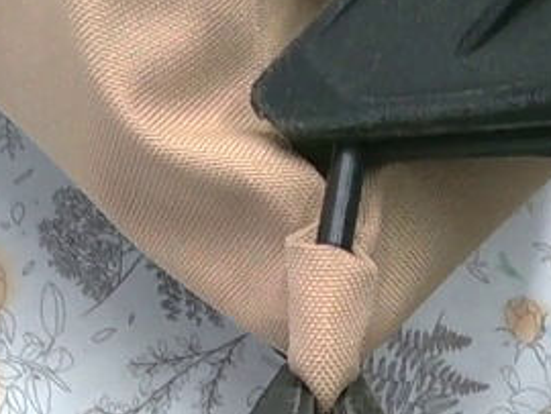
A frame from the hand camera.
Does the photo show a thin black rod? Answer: yep
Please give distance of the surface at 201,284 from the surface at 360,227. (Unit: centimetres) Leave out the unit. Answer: 3.7
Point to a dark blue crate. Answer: can't see any dark blue crate
